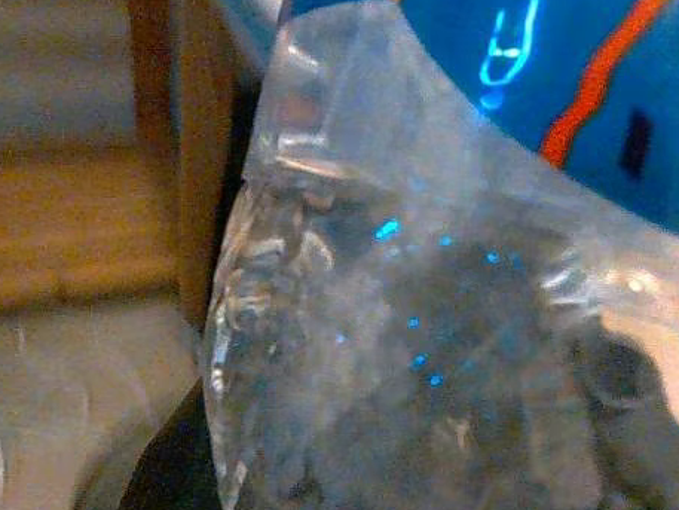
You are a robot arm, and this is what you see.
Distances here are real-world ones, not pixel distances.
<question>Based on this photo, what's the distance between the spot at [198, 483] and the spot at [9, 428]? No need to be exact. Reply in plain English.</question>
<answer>The distance separating the spot at [198, 483] and the spot at [9, 428] is roughly 87 centimetres.</answer>
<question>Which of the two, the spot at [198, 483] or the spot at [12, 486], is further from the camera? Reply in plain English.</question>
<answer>In terms of distance to the camera, between the spot at [198, 483] and the spot at [12, 486] the larger belongs to the spot at [12, 486].</answer>
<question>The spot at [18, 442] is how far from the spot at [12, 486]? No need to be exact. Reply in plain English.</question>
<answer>The estimated distance from the spot at [18, 442] to the spot at [12, 486] is 6 centimetres.</answer>
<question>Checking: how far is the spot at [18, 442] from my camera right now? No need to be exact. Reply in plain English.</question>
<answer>Seen from the camera, the spot at [18, 442] lies at a depth of 80 centimetres.</answer>
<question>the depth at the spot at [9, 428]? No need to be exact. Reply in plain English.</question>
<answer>The spot at [9, 428] appears at a camera distance of 81 centimetres.</answer>
